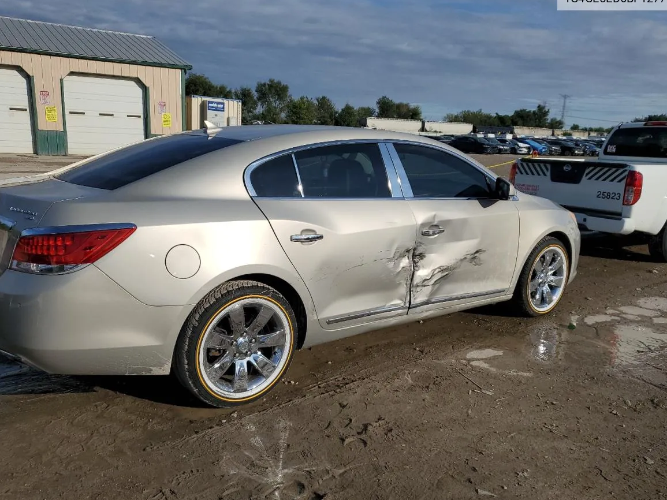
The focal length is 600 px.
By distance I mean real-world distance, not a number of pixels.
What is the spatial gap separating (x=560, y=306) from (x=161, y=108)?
25733 mm

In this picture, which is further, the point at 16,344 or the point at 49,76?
the point at 49,76

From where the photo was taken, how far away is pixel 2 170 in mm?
17828

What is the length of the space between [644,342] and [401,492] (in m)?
3.10

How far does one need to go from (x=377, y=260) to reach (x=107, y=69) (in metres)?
26.1

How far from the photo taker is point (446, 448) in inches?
124

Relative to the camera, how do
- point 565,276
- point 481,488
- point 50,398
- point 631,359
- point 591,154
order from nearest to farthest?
point 481,488 → point 50,398 → point 631,359 → point 565,276 → point 591,154

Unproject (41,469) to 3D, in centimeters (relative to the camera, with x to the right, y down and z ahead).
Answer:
(-140, 105, 285)

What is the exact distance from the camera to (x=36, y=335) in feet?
9.59

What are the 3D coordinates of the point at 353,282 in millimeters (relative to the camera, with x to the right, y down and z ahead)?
(126, 210, 3852)

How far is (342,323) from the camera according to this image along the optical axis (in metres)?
3.89

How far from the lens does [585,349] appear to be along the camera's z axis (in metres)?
4.69

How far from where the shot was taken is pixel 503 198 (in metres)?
4.74

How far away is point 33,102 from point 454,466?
89.0 ft

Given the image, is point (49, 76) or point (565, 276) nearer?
point (565, 276)

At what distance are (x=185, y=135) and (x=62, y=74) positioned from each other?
2504 centimetres

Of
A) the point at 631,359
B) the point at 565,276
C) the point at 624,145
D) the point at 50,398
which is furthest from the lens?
the point at 624,145

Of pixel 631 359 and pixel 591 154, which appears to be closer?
pixel 631 359

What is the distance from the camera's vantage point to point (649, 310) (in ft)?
19.0

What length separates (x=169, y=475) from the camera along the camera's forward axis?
284 cm

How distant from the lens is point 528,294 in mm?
5167

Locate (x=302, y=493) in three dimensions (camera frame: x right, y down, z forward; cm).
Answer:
(-14, 112, 273)

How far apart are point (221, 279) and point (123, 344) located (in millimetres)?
605
